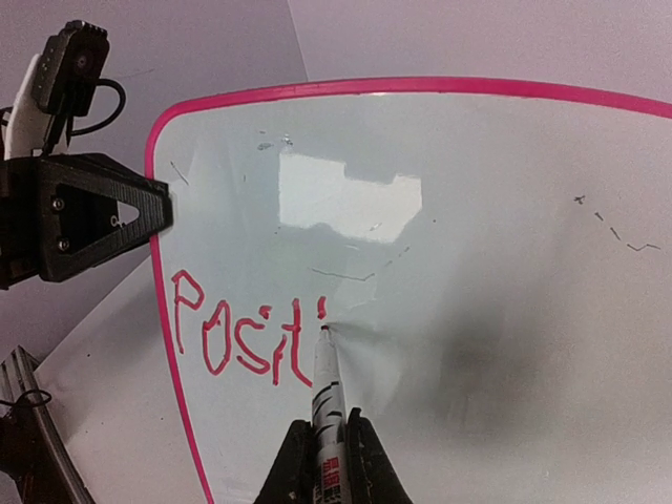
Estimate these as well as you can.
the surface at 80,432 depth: 13.1 inches.
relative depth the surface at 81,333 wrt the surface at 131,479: 6.6 inches.
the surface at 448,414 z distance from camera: 5.5 inches.
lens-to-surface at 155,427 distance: 13.0 inches.
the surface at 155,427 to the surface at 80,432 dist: 4.8 inches.
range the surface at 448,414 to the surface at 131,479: 13.4 inches.
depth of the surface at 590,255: 4.3 inches.
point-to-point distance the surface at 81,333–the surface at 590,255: 23.5 inches.
